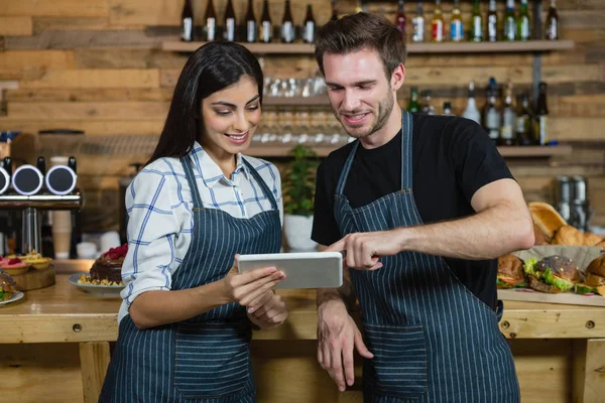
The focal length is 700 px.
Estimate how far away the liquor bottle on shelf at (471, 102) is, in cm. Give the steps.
Opposite edges: (473, 81), (465, 118)
Actual span ≈ 21.9 cm
Span in the image = sqrt((473 - 465)^2 + (118 - 81)^2) = 38 px
Depth = focal length * actual span / span in the image = 700 * 21.9 / 38 = 403.4 cm
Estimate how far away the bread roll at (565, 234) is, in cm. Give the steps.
Opposite edges: (551, 239), (583, 241)
Actual span ≈ 11.6 cm
Span in the image = sqrt((583 - 551)^2 + (241 - 239)^2) = 32 px
Depth = focal length * actual span / span in the image = 700 * 11.6 / 32 = 253.8 cm
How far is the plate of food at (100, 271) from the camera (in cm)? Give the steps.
Opposite edges: (73, 284), (127, 244)
Actual span ≈ 20.5 cm
Span in the image = sqrt((127 - 73)^2 + (284 - 244)^2) = 67 px
Depth = focal length * actual span / span in the image = 700 * 20.5 / 67 = 214.2 cm
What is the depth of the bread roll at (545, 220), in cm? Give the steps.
Opposite edges: (530, 202), (557, 230)
Actual span ≈ 15.0 cm
Span in the image = sqrt((557 - 530)^2 + (230 - 202)^2) = 39 px
Depth = focal length * actual span / span in the image = 700 * 15.0 / 39 = 269.2 cm
